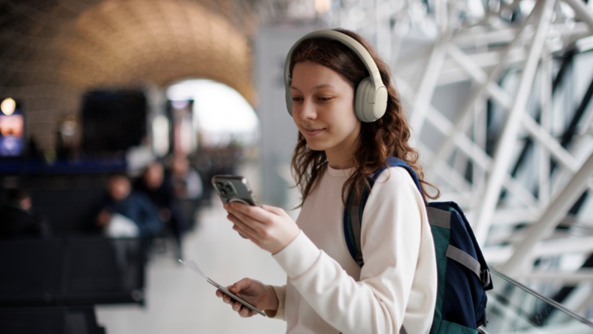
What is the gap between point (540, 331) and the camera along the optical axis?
210 cm

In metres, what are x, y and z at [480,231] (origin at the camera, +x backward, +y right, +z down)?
(-5.65, 1.97, 0.69)

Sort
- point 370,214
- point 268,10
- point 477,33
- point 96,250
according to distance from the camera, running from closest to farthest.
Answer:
1. point 370,214
2. point 96,250
3. point 477,33
4. point 268,10

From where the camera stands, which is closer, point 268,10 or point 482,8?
point 482,8

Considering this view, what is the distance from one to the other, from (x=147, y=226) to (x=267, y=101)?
21.8 ft

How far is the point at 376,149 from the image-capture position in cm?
166

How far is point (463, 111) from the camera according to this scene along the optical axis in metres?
6.99

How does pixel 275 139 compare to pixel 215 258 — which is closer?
pixel 215 258

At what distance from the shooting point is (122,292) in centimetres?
521

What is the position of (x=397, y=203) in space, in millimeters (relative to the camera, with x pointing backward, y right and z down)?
(-1468, 283, 103)

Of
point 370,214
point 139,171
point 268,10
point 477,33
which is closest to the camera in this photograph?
point 370,214

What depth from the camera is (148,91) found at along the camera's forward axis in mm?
15359

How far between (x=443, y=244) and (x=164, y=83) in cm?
7045

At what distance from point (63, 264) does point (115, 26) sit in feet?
133

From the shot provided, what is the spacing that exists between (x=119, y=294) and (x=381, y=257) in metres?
4.35

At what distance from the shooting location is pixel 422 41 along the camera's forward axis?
1619 cm

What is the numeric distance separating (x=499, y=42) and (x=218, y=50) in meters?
41.2

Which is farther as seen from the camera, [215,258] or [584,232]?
[584,232]

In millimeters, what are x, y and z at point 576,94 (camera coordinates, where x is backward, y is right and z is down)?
(-11969, 6370, -1640)

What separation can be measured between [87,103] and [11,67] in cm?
1903

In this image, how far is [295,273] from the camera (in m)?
1.37

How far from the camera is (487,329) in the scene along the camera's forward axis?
215cm

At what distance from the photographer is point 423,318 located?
1.55 metres
